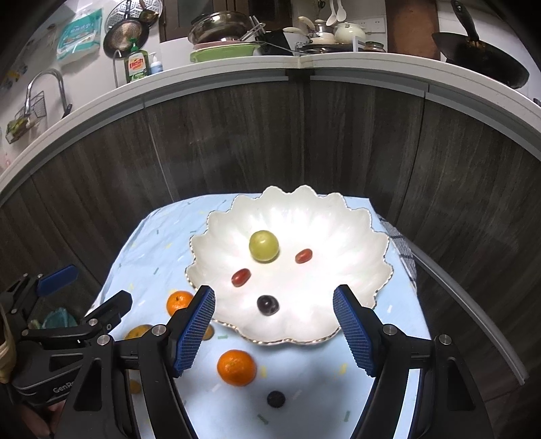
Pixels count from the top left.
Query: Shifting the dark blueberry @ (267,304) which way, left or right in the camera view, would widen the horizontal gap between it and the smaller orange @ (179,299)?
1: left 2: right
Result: 2
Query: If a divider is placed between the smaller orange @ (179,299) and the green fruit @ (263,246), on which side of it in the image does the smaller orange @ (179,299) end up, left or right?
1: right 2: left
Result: 2
